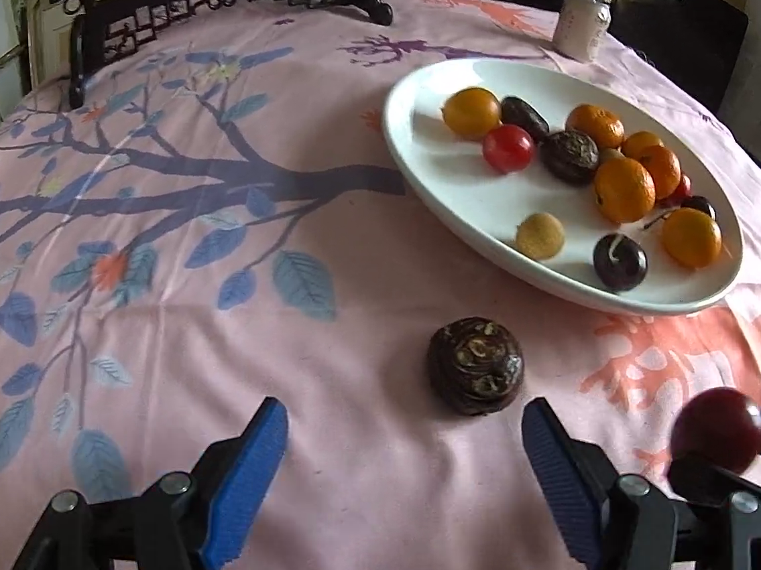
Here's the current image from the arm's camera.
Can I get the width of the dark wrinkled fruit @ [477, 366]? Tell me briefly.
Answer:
The breadth of the dark wrinkled fruit @ [477, 366] is about 38 mm.
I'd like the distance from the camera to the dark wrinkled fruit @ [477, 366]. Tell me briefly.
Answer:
The dark wrinkled fruit @ [477, 366] appears at a camera distance of 152 mm.
